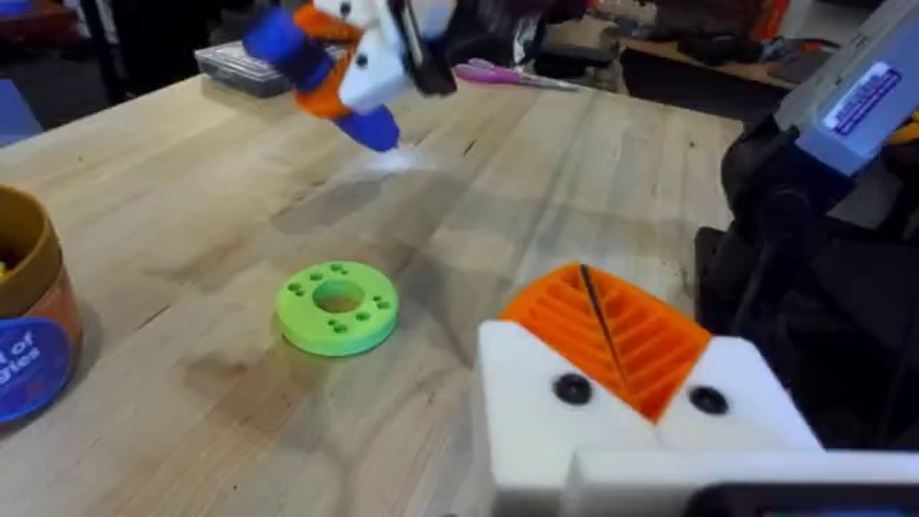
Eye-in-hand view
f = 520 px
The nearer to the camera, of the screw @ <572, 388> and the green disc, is the screw.
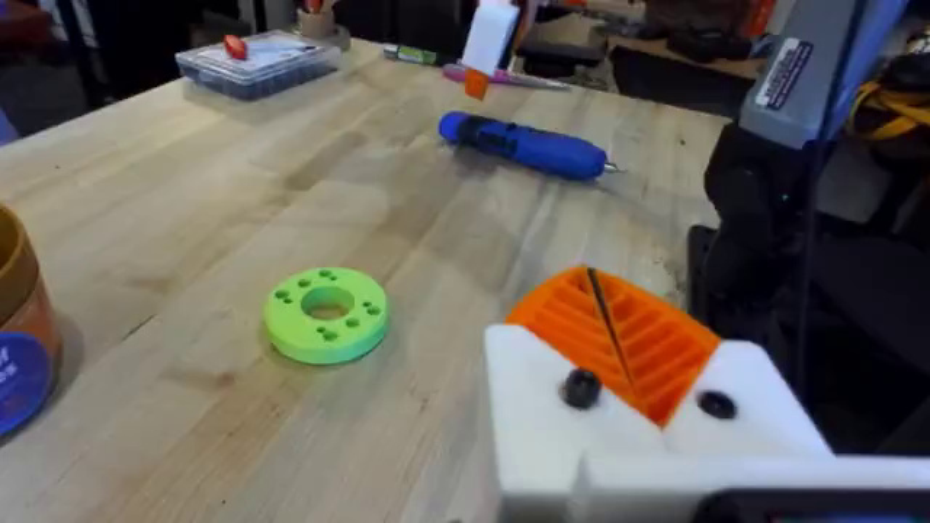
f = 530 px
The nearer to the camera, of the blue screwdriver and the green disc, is the green disc.
